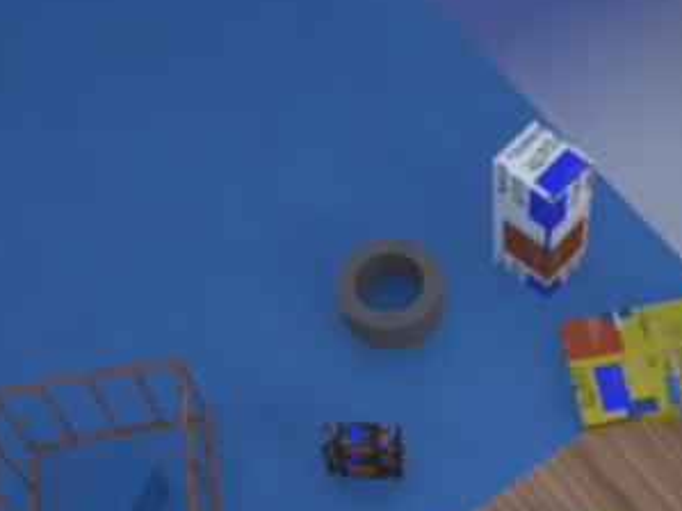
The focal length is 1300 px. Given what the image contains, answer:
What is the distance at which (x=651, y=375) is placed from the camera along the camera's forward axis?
1338 millimetres

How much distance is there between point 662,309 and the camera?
1377mm

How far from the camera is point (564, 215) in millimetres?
1312

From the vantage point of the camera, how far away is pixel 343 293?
1.405m

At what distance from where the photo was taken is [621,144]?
2.501 metres
